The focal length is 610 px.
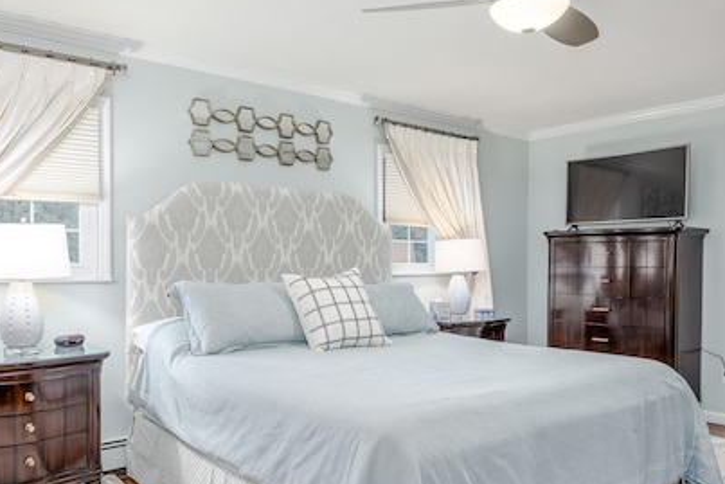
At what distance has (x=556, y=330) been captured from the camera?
17.5 ft

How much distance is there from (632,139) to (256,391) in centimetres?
442

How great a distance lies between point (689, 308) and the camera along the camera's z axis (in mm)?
4855

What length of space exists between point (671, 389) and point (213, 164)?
2788 millimetres

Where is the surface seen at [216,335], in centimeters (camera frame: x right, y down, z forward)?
(-71, 45, 289)

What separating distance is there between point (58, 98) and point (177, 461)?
1.99 m

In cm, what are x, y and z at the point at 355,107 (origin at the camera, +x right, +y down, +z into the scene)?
(-7, -101, 472)

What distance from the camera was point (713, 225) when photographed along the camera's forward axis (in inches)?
198

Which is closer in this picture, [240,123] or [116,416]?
[116,416]

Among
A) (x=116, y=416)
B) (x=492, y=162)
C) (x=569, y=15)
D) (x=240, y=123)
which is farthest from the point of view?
(x=492, y=162)

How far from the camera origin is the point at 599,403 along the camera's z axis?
2.37 meters

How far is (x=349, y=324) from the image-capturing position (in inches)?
127

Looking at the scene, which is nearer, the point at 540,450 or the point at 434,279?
the point at 540,450

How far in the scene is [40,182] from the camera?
10.4 feet

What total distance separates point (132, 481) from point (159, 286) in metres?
1.09

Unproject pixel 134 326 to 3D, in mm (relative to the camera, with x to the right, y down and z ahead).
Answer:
(-1300, 480, 3356)

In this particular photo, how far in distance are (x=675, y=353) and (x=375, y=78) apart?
2917 millimetres

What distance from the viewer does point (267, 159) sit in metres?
4.15

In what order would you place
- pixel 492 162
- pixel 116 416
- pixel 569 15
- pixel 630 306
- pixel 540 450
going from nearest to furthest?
pixel 540 450 → pixel 569 15 → pixel 116 416 → pixel 630 306 → pixel 492 162

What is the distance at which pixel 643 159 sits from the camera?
5.23 meters

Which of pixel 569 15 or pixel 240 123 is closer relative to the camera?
pixel 569 15

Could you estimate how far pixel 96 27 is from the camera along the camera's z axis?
3244 millimetres

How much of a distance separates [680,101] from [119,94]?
4.20 metres
